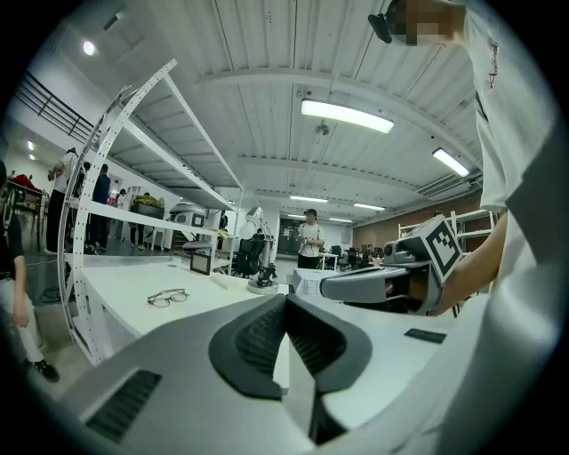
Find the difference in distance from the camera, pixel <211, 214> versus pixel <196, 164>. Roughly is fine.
2 ft
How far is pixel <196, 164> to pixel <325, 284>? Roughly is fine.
7 ft
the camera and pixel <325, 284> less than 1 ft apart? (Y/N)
Y
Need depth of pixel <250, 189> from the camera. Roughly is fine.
15 ft
